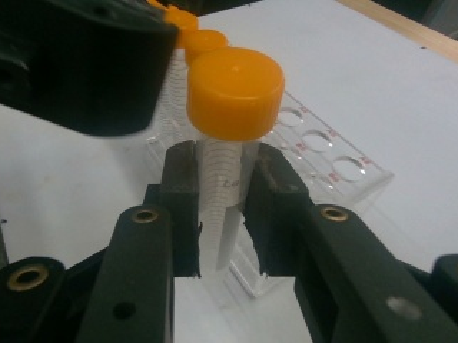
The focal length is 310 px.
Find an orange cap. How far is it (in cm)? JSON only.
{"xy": [235, 76], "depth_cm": 6.0}
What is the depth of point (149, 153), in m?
0.265
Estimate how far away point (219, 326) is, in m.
0.180
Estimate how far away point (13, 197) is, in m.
0.233
